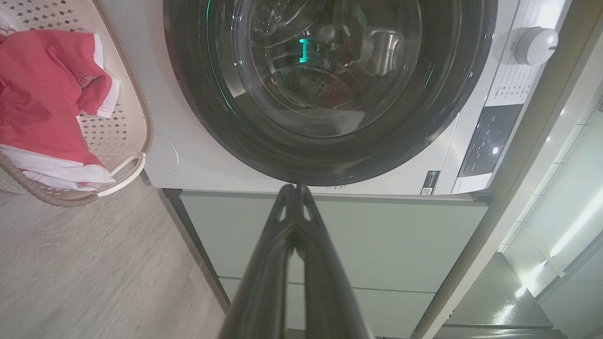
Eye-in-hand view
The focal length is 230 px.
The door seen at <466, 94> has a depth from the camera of 14 in.
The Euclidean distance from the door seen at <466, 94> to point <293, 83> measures 12 in.
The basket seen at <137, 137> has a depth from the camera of 17 in.
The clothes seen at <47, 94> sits 11 in from the camera.
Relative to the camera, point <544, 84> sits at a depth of 15 in.
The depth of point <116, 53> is 15 in.
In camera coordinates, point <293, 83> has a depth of 18 in.
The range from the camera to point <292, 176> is 19 in.
